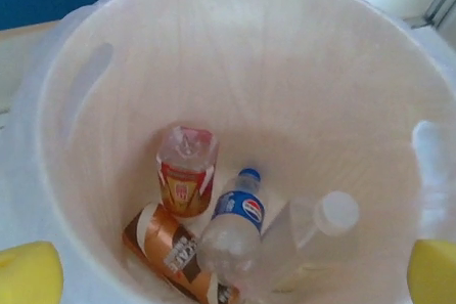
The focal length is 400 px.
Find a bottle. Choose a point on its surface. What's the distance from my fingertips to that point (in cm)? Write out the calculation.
Where the fingertips would meet: pixel (234, 261), depth ≈ 9.4 cm
Bottle: pixel (230, 240), depth ≈ 41.1 cm
Forward = object depth - fingertip depth = 41.1 - 9.4 = 31.7 cm
Right of the fingertips ≈ 0.1 cm
Down from the fingertips ≈ 9.6 cm
Straight-line distance = √(forward² + right² + down²) = √(31.7² + 0.1² + 9.6²) = 33.1 cm
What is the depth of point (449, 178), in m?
0.244
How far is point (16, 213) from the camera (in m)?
0.193
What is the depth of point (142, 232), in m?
0.426
